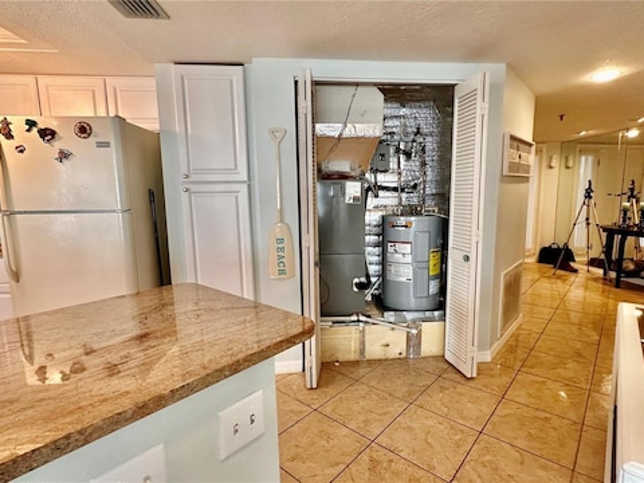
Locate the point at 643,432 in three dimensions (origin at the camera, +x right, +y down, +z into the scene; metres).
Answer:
(0.80, 0.47, 0.82)

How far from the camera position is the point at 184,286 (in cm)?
133

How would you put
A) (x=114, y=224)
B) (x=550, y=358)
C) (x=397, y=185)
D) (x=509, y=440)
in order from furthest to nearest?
1. (x=397, y=185)
2. (x=550, y=358)
3. (x=114, y=224)
4. (x=509, y=440)

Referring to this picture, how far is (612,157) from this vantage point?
16.4ft

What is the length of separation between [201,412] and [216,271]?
1.81 m

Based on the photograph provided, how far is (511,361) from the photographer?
257 cm

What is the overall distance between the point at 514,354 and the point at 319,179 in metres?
2.05

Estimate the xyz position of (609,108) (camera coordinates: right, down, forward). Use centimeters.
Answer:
(286, -133, 333)

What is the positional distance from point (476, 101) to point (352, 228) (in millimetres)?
1201

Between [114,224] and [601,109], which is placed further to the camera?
[601,109]

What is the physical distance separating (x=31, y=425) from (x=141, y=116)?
258cm

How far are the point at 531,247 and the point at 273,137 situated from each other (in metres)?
5.34

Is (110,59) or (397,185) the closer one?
(110,59)

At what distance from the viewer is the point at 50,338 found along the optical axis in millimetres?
851

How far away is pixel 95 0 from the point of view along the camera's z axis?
63.6 inches

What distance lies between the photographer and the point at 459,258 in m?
2.40

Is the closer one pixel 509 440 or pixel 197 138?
pixel 509 440

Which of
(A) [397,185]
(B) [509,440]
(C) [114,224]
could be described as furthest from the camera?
(A) [397,185]

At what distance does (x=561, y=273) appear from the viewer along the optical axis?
5022 mm

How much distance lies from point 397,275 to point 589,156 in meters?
4.75

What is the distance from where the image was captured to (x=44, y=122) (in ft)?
6.78

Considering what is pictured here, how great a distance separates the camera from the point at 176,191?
8.05 ft

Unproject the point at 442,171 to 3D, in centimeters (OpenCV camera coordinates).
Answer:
(108, -63, 310)
